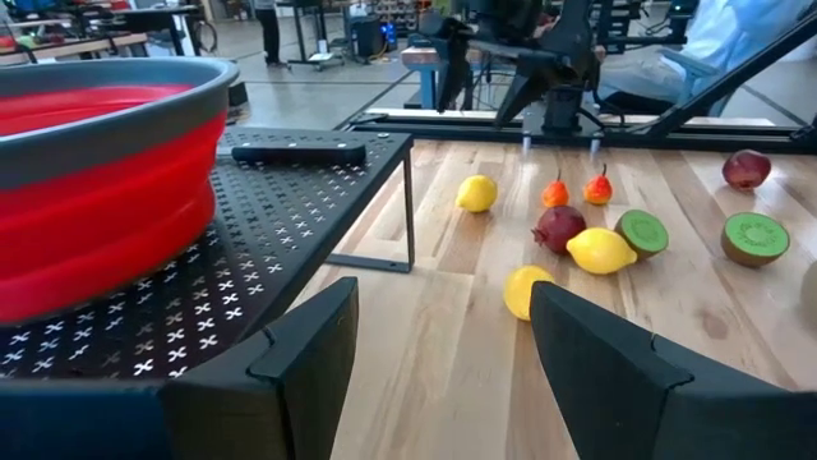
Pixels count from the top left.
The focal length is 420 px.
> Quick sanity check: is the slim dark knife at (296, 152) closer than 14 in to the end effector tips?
yes
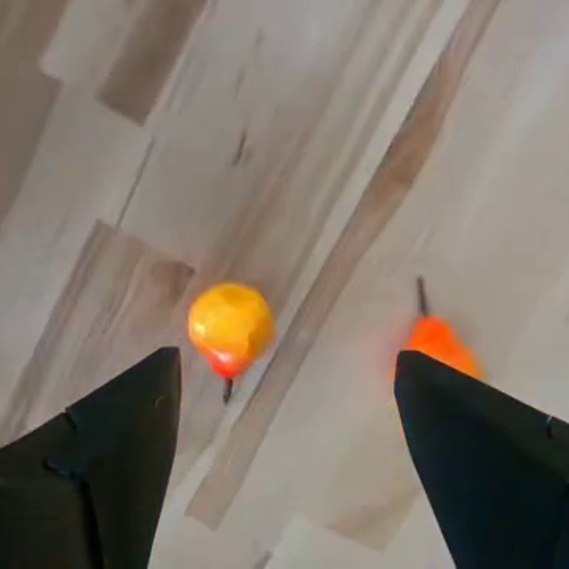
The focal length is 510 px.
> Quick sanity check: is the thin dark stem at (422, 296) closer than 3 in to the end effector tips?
no
